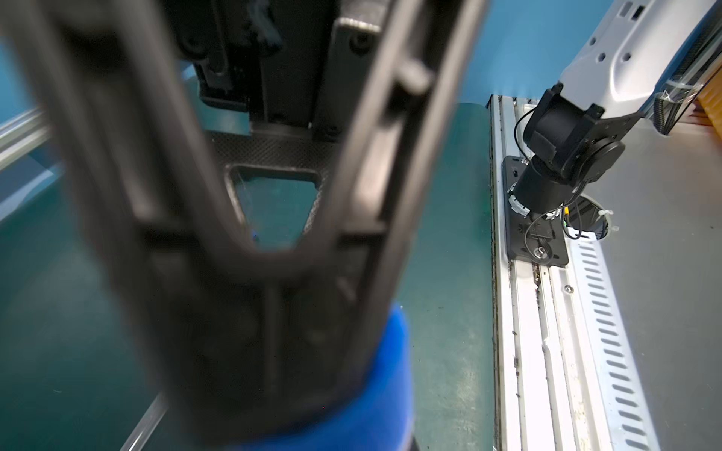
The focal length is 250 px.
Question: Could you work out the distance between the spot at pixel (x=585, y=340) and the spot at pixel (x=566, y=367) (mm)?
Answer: 44 mm

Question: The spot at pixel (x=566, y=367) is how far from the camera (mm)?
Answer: 263 mm

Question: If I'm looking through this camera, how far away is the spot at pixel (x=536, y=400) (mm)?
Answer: 247 mm

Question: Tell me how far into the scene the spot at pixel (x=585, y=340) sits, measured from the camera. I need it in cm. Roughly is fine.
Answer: 28 cm

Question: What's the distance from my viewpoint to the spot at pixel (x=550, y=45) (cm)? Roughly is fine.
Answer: 45 cm

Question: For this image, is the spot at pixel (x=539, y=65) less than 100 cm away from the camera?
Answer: Yes

